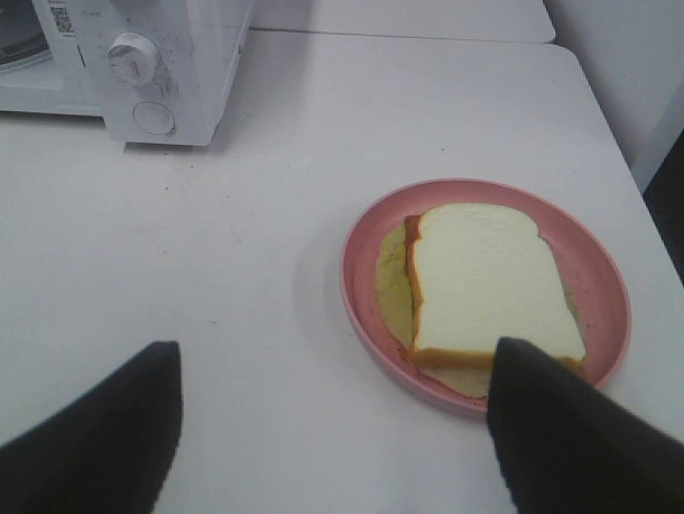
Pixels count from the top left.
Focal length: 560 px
- What is the true 3D distance from the spot at pixel (219, 230) to the round pink plate seen at (364, 227)? Use a full sentence.
- Going straight from the spot at pixel (219, 230) to the round pink plate seen at (364, 227) covers 12.6cm.
- What's the distance from my viewpoint to the spot at pixel (150, 274)? Use a full sentence.
- The range from the camera to the spot at pixel (150, 274) is 44.2cm.
- what is distance of the round pink plate seen at (364, 227) to the camera
Use a full sentence.
- The camera depth at the round pink plate seen at (364, 227) is 44.4cm.
- Which one's nearer, the spot at pixel (101, 141) or the sandwich seen at (482, 291)? Use a full sentence.
- Of the spot at pixel (101, 141) and the sandwich seen at (482, 291), the shallower in depth is the sandwich seen at (482, 291).
- I need the depth offset of the spot at pixel (294, 80) relative to the spot at pixel (109, 300), please. Use a full sentence.
- The depth offset of the spot at pixel (294, 80) relative to the spot at pixel (109, 300) is 19.6cm.
- Could you estimate how far the spot at pixel (325, 72) is from the camera? Use a full sentence.
- The range from the camera to the spot at pixel (325, 72) is 63.3cm.
- Work out how far the sandwich seen at (482, 291) is from the spot at pixel (101, 141). Use a full sentence.
- Measured point to point, the sandwich seen at (482, 291) and the spot at pixel (101, 141) are 39.0cm apart.
- From this vantage point, how far off is the spot at pixel (219, 230)? Use a full sentence.
- From where the picture was taken, the spot at pixel (219, 230) is about 47.3cm away.
